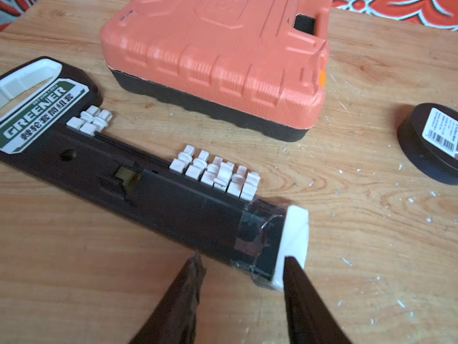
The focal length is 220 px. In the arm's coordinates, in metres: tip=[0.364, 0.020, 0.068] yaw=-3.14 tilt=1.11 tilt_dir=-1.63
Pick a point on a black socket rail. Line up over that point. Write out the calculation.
Black socket rail: pixel (128, 171)
Where the gripper would land: (228, 283)
Gap right in the picture ≈ -0.074 m
Gap up in the picture ≈ 0.061 m
Picture right, in the arm's axes = (cos(yaw), sin(yaw)) = (cos(-3.14), sin(-3.14)) = (-1.000, -0.002)
Picture up, in the arm's axes = (-sin(yaw), cos(yaw)) = (0.002, -1.000)
Move = gap right × picture right + gap up × picture up = -0.074 × (-1.000, -0.002) + 0.061 × (0.002, -1.000) = (0.074, -0.061) m
Target = tip + move = (0.364, 0.020) + (0.074, -0.061) = (0.438, -0.041) m
Length of the move = √(0.074² + (-0.061)²) = 0.096 m
Lined up to begin with (within 0.02 m)? 0.096 ≥ 0.02, so no
